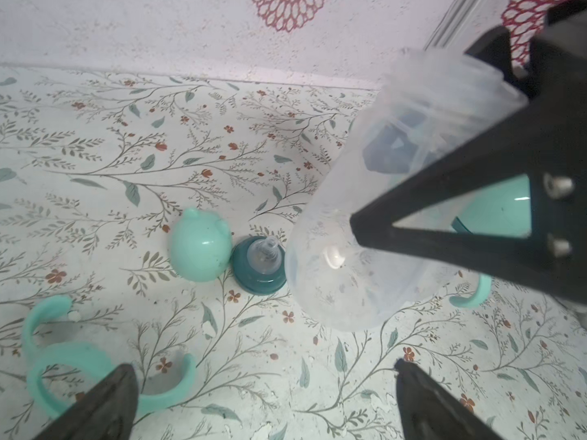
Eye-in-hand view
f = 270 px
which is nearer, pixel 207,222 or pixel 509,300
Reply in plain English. Between pixel 207,222 and pixel 509,300, the lens is nearest to pixel 207,222.
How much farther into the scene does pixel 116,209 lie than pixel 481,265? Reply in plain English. How much farther pixel 116,209 is than pixel 481,265 from the camera: 7.7 inches.
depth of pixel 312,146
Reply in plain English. In camera coordinates, pixel 312,146 has a depth of 18.9 inches.
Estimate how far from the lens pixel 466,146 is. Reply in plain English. Relative to the camera, pixel 466,146 sits at a depth of 3.2 inches.
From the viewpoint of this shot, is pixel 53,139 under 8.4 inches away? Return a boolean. False
